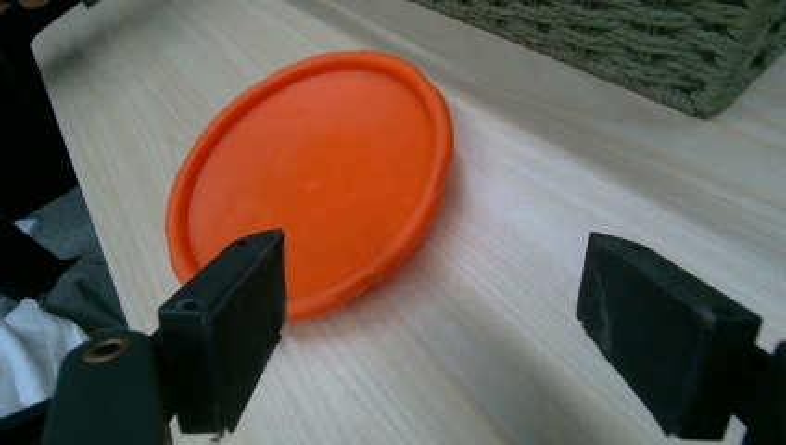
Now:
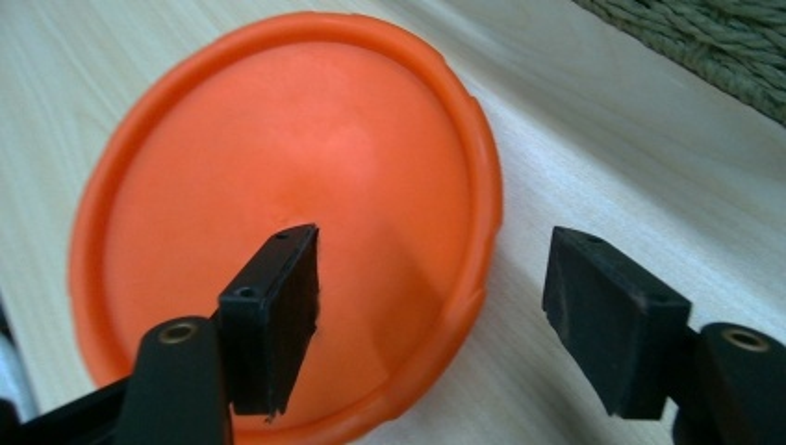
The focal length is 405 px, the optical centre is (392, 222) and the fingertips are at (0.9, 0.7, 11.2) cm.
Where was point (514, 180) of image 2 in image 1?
[470, 144]
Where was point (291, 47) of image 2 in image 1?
[319, 77]
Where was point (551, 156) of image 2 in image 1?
[494, 127]
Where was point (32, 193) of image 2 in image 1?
[133, 193]
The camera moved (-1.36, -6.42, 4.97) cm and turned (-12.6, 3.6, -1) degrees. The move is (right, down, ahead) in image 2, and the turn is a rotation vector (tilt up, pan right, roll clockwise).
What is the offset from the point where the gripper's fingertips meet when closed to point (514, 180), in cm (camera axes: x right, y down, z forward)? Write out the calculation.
Match in image 1: (470, 144)
Lens distortion: small
With the camera's turn undone = (470, 144) rotated by (12.6, -3.6, 1) degrees = (451, 49)
Disparity in y = 49 - 180 = -131 px
Pixels from centre = 49 - 222 = -173 px
Depth = (focal length * move down - pixels from centre * move ahead) / disparity = (405 * (-6.42) - (-173) * 4.97) / (-131) = (-2600.1 - (-859.81)) / (-131) = -1740.29 / (-131) = 13.3 cm
Right of the camera = (x - centre x) * depth / focal length = (514 - 392) * 13.3 / 405 = 4.0 cm
Down from the camera = (y - centre y) * depth / focal length = (180 - 222) * 13.3 / 405 = -1.4 cm
From the fingertips = (right, down, depth) - fingertips = (4.0, -1.4, 13.3) - (0.9, 0.7, 11.2) = (3.1, -2.1, 2.1) cm
Between the fingers? no
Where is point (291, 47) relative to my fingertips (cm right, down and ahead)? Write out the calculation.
Match in image 1: (319, 77)
Lens distortion: small
With the camera's turn undone = (319, 77) rotated by (12.6, -3.6, 1) degrees = (286, -39)
Disparity in y = -39 - 47 = -86 px
Pixels from centre = -39 - 222 = -261 px
Depth = (focal length * move down - pixels from centre * move ahead) / disparity = (405 * (-6.42) - (-261) * 4.97) / (-86) = (-2600.1 - (-1297.17)) / (-86) = -1302.93 / (-86) = 15.2 cm
Right of the camera = (x - centre x) * depth / focal length = (291 - 392) * 15.2 / 405 = -3.8 cm
Down from the camera = (y - centre y) * depth / focal length = (47 - 222) * 15.2 / 405 = -6.6 cm
From the fingertips = (right, down, depth) - fingertips = (-3.8, -6.6, 15.2) - (0.9, 0.7, 11.2) = (-4.7, -7.3, 4.0) cm
Between the fingers? no
